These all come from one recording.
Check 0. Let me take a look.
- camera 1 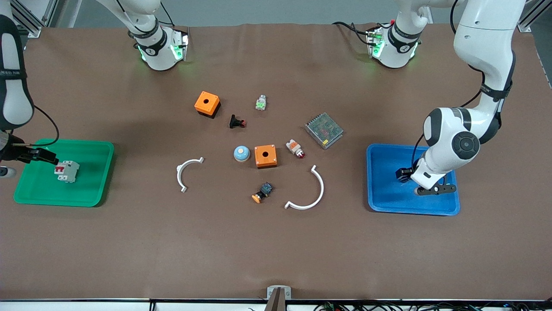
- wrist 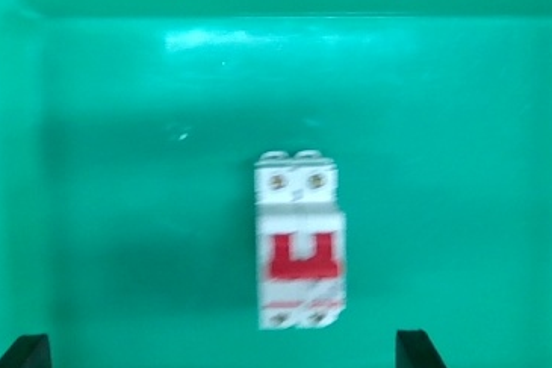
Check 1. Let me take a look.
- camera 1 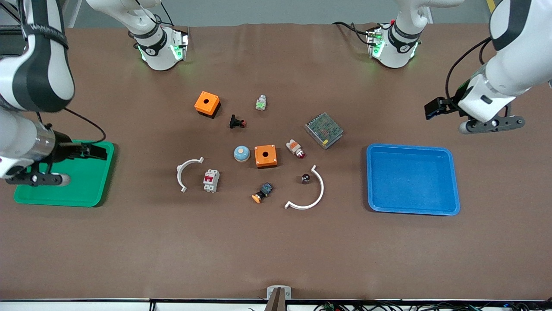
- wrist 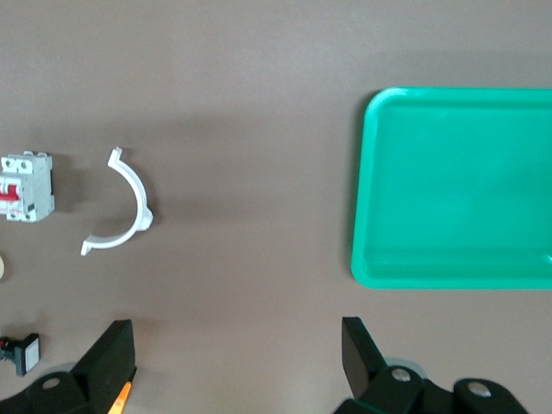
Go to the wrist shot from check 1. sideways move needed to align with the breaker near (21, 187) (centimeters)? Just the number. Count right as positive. -25.8
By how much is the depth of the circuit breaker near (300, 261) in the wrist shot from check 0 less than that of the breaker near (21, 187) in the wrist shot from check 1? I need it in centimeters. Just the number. 14.9
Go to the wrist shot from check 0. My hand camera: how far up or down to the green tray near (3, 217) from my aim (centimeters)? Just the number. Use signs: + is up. 0.2
